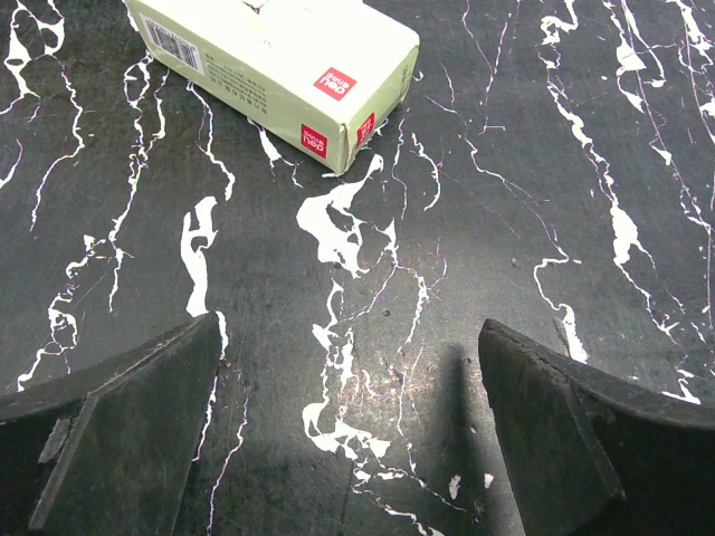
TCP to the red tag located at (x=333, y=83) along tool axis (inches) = 3.0
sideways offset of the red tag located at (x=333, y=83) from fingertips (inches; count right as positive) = -0.2
